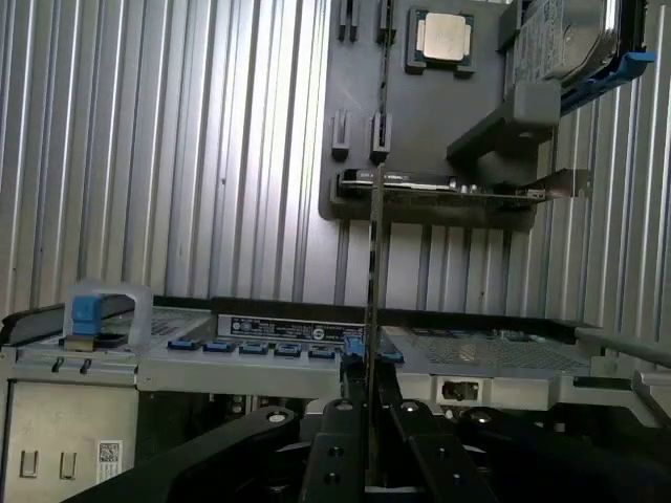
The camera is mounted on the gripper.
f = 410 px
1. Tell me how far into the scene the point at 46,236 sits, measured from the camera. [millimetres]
369 mm
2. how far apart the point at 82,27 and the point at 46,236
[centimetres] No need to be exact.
19 cm
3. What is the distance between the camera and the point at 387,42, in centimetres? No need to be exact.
38 cm
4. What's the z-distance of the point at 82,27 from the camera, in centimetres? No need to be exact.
38 cm
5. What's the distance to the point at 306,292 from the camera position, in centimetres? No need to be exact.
39 cm
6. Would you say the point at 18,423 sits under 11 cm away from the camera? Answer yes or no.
no
